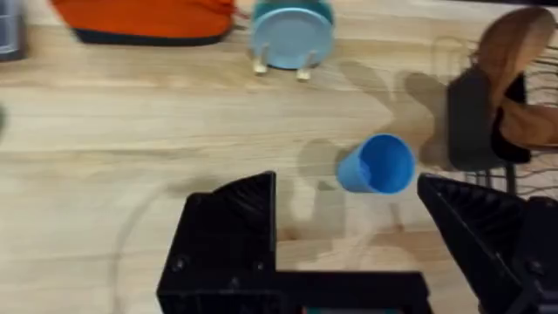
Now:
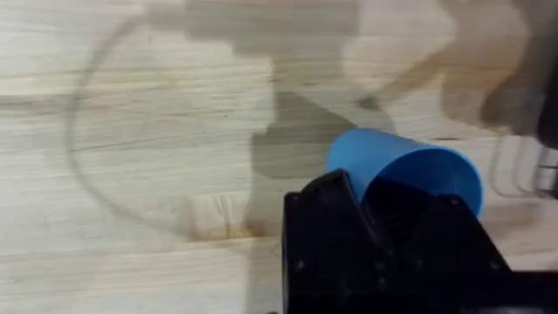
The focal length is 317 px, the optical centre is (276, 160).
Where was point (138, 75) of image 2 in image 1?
[226, 138]
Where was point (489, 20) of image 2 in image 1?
[410, 108]
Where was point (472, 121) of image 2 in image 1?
[418, 163]
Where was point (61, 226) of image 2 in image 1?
[169, 230]
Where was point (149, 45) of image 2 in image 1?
[233, 123]
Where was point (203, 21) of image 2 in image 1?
[261, 111]
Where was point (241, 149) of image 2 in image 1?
[281, 179]
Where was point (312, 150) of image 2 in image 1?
[324, 180]
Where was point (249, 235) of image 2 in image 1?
[285, 239]
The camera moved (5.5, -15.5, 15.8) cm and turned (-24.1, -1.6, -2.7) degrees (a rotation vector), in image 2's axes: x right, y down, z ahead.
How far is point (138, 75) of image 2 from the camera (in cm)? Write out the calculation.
Same point in image 1: (226, 138)
Lens distortion: small
Corrected for the turn = (226, 138) rotated by (24.1, 1.6, 2.7) degrees = (234, -11)
Disparity in x = 234 - 138 = 96 px
Pixels from centre = 234 - 276 = -42 px
Depth = (focal length * move right - pixels from centre * move ahead) / disparity = (317 * 5.5 - (-42) * 15.8) / 96 = (1743.5 - (-663.6)) / 96 = 2407.1 / 96 = 25.1 cm
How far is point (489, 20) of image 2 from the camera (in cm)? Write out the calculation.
Same point in image 1: (410, 108)
Lens distortion: small
Corrected for the turn = (410, 108) rotated by (24.1, 1.6, 2.7) degrees = (452, -42)
Disparity in y = -42 - 20 = -62 px
Pixels from centre = -42 - 160 = -202 px
Depth = (focal length * move down - pixels from centre * move ahead) / disparity = (317 * (-15.5) - (-202) * 15.8) / (-62) = (-4913.5 - (-3191.6)) / (-62) = -1721.9 / (-62) = 27.8 cm
